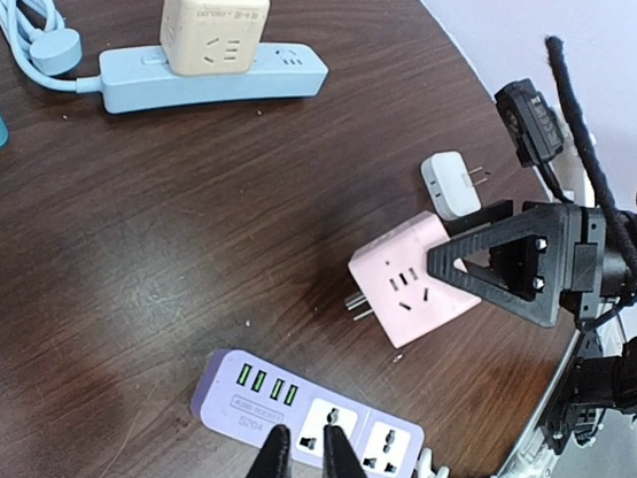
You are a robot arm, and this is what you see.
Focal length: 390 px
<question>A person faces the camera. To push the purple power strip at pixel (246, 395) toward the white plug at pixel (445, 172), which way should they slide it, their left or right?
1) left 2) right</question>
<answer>1</answer>
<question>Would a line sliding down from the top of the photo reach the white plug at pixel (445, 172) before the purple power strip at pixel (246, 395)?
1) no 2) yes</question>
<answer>2</answer>
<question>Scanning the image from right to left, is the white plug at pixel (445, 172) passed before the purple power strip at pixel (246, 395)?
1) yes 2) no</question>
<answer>1</answer>
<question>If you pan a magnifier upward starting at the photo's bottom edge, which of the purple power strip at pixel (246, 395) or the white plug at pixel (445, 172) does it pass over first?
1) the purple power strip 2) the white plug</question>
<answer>1</answer>
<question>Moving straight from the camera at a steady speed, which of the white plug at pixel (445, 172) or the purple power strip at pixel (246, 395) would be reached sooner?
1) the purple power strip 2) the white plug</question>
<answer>1</answer>
